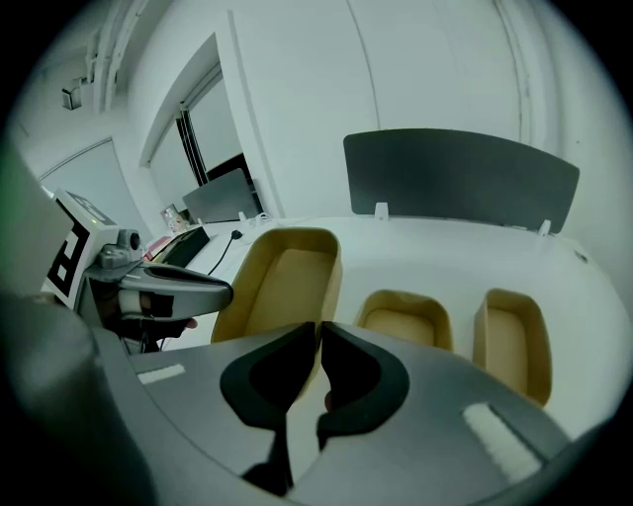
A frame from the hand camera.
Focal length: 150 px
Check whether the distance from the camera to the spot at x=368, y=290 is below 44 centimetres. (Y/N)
Y
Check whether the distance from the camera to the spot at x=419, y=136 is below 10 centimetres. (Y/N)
N
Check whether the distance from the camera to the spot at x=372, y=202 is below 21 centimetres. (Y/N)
N
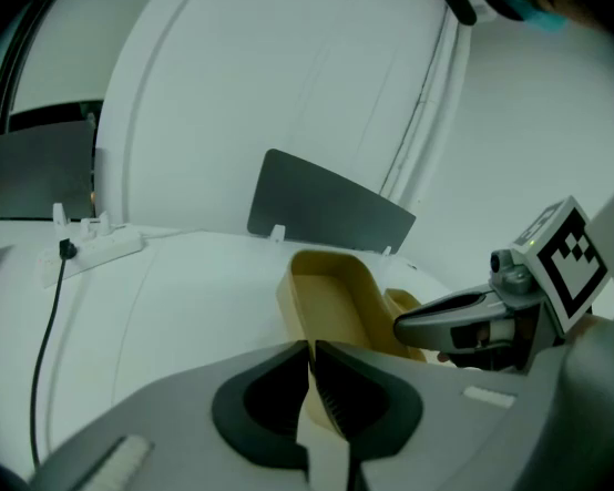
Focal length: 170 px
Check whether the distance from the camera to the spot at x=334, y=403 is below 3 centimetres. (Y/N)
N
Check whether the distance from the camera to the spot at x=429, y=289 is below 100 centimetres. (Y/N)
Y
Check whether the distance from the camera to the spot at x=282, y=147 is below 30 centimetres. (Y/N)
N
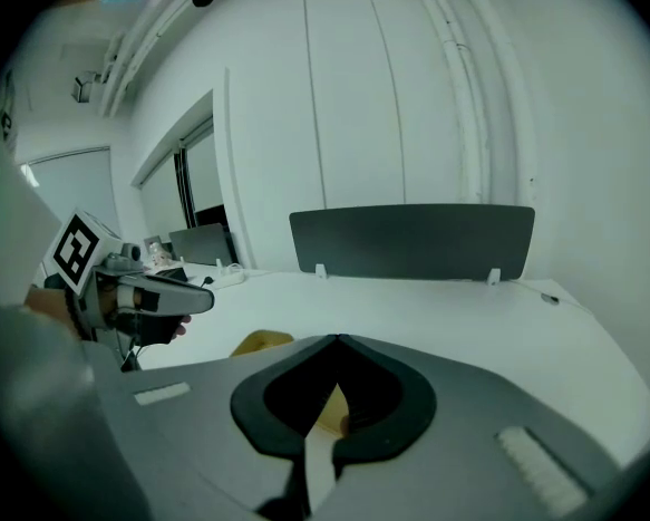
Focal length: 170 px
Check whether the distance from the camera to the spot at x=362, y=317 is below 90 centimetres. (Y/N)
Y
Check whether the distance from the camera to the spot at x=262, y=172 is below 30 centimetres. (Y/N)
N
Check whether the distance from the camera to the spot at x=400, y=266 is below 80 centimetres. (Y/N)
Y
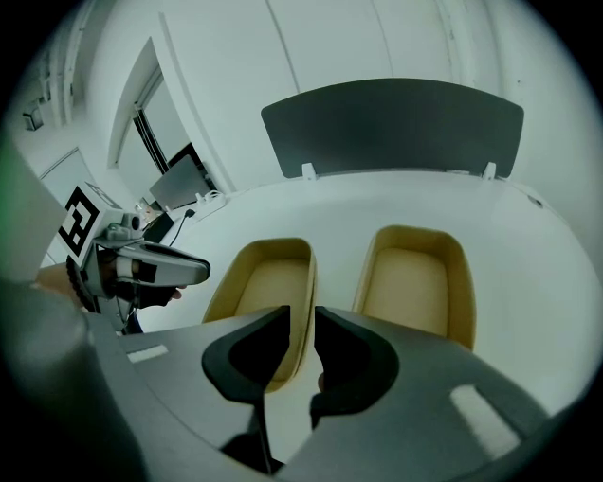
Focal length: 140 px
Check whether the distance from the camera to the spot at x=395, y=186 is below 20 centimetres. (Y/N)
N
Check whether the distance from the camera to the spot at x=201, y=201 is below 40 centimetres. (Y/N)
N
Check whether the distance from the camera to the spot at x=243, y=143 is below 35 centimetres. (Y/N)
N
